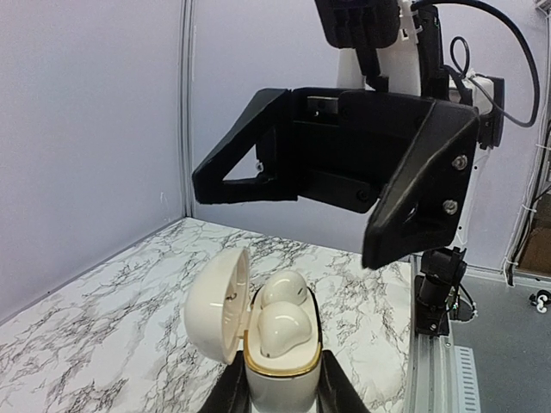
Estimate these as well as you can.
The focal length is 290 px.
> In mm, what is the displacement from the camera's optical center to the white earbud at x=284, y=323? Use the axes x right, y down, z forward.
[1, 30, 75]
